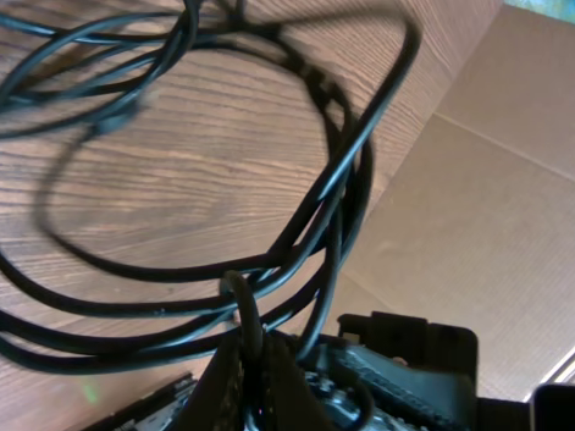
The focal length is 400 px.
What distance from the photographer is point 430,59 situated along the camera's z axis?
609 millimetres

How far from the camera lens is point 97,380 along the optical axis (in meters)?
0.41

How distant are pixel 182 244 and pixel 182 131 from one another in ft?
0.43

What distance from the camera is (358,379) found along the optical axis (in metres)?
0.12

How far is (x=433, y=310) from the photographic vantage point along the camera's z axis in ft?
2.68

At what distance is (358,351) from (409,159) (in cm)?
76.2

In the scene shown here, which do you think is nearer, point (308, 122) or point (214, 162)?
point (214, 162)

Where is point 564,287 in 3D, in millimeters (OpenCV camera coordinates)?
(471, 123, 709)

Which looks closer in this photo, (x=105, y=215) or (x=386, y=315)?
(x=386, y=315)

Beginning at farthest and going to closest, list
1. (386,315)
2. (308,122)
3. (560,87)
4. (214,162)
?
1. (560,87)
2. (308,122)
3. (214,162)
4. (386,315)

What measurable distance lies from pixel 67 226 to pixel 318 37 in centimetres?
26.6

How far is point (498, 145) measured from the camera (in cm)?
74.7

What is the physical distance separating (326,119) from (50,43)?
322 millimetres

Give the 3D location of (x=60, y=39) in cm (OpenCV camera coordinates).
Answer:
(-11.6, -9.0, 19.3)

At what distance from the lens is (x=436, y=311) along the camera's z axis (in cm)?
81.7

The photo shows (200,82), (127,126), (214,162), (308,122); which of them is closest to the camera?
(127,126)

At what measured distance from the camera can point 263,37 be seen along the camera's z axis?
30.7 centimetres

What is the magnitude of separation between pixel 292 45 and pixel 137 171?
0.559ft

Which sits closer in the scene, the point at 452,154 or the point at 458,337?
the point at 458,337

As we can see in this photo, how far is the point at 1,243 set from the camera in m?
0.23

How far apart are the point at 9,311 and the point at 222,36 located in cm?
24.8

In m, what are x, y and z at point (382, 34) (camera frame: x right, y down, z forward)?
(0.106, -0.203, 0.453)

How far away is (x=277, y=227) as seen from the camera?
541 mm
